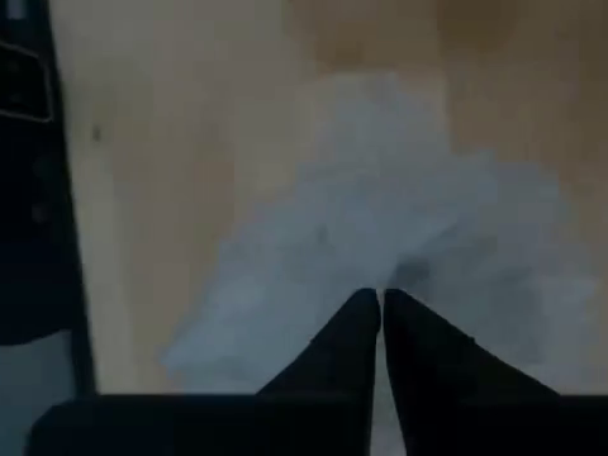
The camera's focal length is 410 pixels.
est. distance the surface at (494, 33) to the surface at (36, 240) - 12 in
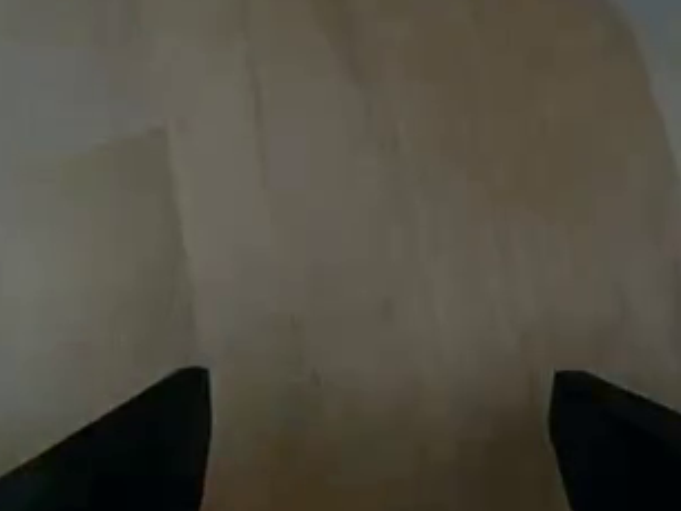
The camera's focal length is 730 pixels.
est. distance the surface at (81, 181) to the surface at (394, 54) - 3 in
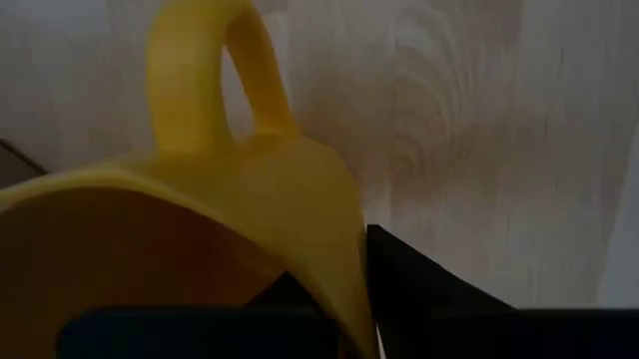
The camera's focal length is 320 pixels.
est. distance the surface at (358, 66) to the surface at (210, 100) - 3 in
